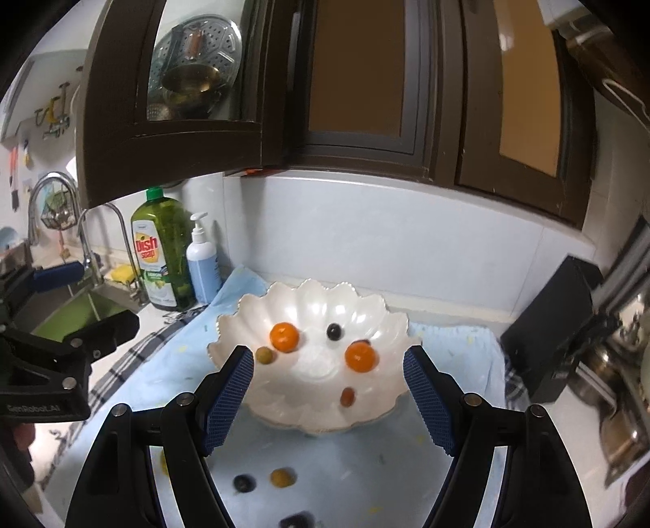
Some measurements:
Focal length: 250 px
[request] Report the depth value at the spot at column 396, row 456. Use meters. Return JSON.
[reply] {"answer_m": 0.231}
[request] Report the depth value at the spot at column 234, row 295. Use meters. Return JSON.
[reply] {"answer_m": 0.463}
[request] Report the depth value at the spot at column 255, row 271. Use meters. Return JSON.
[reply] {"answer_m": 0.482}
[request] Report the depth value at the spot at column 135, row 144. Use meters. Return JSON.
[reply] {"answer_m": 0.165}
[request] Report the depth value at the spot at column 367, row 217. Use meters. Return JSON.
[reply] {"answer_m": 0.386}
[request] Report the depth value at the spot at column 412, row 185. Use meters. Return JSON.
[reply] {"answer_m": 0.376}
